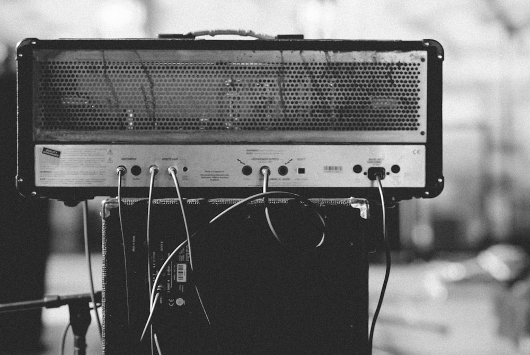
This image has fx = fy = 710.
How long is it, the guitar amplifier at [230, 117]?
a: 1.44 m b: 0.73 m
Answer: b
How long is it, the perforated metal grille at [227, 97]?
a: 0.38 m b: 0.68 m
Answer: b
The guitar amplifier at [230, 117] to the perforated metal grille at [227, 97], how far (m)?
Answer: 0.04 m
